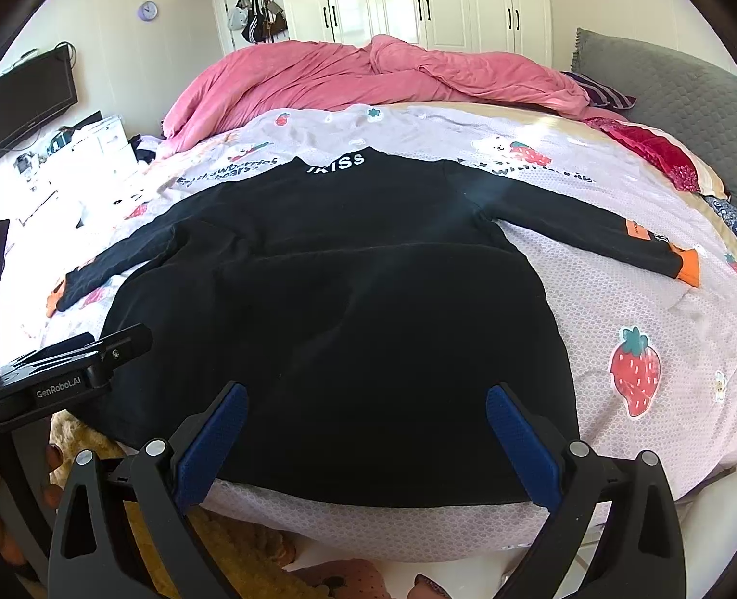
please estimate depth for the point at 438,208
Approximately 0.313 m.
In the actual world, the point at 438,208 is how far from the point at 469,209?
I get 0.035 m.
Which one is more in the foreground, the point at 469,209 or the point at 361,420?
The nearer one is the point at 361,420.
Distance of the point at 310,55 relative to the point at 361,420?
Estimated: 1.301 m.
